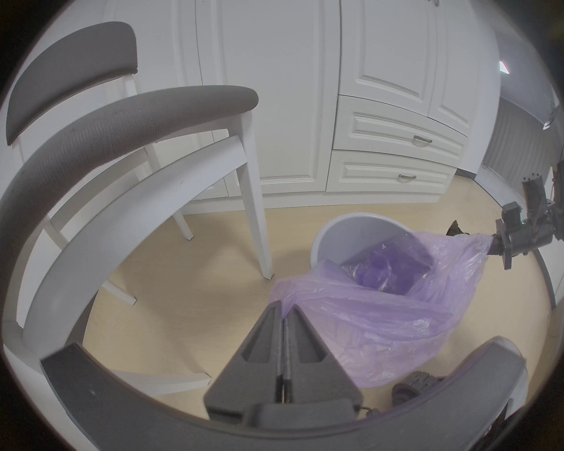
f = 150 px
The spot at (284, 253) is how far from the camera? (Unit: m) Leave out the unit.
0.50
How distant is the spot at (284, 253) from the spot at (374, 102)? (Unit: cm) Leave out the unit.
59
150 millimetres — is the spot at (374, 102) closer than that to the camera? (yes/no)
no
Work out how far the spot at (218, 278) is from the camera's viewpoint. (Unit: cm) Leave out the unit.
44
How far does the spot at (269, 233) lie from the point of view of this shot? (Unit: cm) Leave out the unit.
57
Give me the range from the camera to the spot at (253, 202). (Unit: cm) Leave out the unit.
24
